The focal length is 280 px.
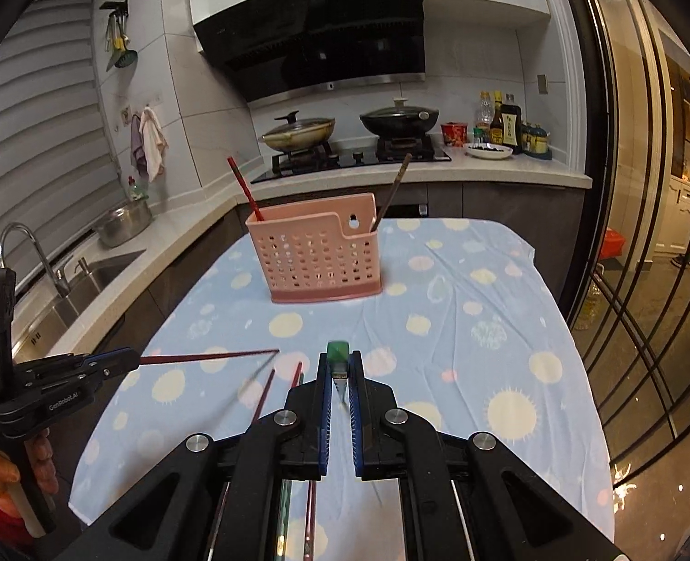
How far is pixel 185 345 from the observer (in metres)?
0.404

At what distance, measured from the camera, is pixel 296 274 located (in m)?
0.428

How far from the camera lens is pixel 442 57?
99.3 cm

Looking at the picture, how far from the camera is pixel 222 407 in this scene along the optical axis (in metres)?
0.302

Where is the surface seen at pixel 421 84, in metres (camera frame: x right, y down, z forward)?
(0.369, -0.947, 1.100)

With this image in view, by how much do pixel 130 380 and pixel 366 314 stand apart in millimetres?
404

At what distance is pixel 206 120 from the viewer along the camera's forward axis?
93.8 cm

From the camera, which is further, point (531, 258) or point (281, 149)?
point (281, 149)

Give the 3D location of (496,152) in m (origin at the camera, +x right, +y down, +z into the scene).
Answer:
(0.542, -0.463, 0.842)

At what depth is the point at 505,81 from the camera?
98.4cm

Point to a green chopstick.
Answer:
(338,352)

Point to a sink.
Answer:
(87, 278)

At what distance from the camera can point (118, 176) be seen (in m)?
0.939

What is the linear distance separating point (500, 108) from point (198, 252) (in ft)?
4.165

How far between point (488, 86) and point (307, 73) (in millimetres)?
875

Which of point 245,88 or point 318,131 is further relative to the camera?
point 245,88

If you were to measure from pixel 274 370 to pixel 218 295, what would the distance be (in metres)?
0.239

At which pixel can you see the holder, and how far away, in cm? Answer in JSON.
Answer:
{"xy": [314, 259], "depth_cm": 41.4}

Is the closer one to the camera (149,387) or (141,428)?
(141,428)

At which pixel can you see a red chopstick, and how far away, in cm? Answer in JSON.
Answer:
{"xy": [243, 186], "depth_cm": 41.4}

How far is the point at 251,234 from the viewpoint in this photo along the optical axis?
397 millimetres
